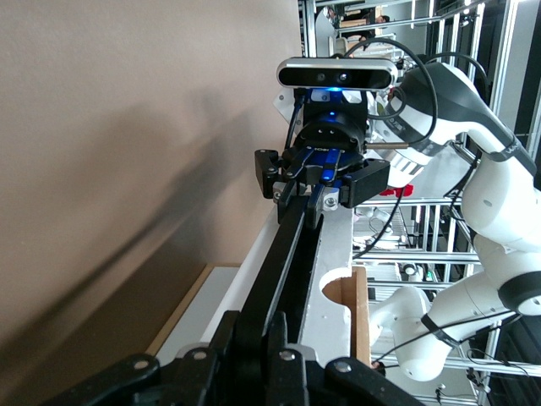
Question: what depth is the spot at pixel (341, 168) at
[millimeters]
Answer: 275 millimeters

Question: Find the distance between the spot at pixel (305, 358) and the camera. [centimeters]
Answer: 12.4 centimeters

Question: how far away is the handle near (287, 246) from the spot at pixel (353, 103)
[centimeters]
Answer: 17.1 centimeters

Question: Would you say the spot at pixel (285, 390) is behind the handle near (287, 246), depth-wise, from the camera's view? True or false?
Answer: False

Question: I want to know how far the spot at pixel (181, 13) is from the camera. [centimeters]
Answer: 38.6 centimeters

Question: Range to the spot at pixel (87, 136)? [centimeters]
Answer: 24.9 centimeters

